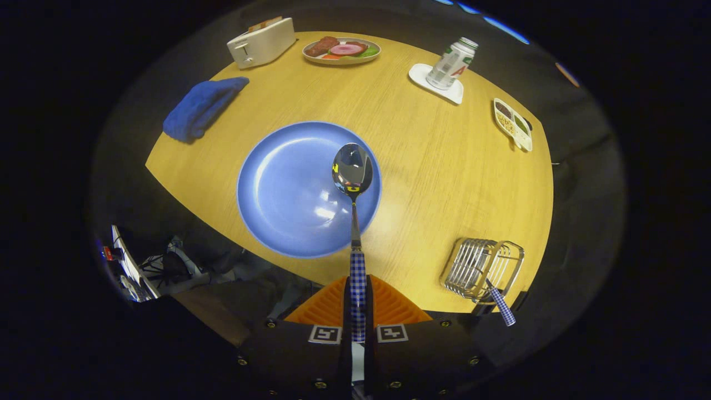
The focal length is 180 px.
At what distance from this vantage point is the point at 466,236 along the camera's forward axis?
0.28 metres

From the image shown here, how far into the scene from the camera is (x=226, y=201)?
24.0cm

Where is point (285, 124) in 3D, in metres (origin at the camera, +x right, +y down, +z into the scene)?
(-0.127, -0.163, 0.265)

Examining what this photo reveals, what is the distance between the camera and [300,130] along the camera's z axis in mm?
234

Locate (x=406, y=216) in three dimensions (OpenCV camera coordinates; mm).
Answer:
(72, 16, 274)

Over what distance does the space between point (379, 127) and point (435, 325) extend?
0.31m

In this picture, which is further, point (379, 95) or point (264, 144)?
point (379, 95)

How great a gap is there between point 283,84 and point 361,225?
0.36 m

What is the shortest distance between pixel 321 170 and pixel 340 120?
11.3cm

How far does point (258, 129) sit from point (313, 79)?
0.17m

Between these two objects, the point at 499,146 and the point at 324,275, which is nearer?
the point at 324,275

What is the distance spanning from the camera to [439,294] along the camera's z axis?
0.881 ft

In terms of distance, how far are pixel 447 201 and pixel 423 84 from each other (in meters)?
0.31

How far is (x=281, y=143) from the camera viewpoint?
23.4 centimetres

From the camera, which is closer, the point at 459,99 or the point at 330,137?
the point at 330,137

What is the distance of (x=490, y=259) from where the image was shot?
17.6 centimetres

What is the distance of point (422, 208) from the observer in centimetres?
27.7

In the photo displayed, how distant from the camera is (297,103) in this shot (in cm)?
27.1

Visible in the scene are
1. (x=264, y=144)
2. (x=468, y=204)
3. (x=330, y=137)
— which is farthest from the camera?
(x=468, y=204)

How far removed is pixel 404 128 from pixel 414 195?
0.457 feet

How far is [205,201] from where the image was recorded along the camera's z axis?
0.23 meters

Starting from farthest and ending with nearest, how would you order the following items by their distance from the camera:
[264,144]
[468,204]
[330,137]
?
[468,204]
[330,137]
[264,144]

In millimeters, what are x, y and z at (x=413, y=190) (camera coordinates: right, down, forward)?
(85, -31, 278)
